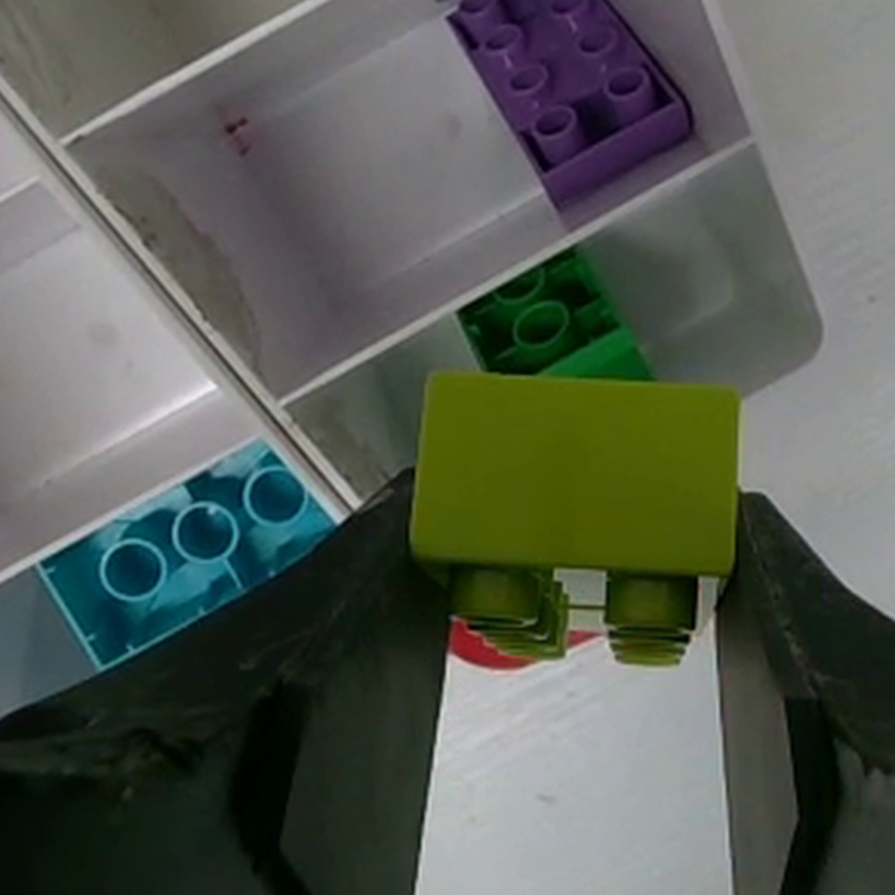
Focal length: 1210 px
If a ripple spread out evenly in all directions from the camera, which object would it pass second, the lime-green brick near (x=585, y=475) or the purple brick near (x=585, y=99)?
The purple brick

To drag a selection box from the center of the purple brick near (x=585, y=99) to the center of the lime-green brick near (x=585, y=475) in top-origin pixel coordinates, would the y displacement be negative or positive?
Positive

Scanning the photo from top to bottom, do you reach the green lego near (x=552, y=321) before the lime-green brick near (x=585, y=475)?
Yes

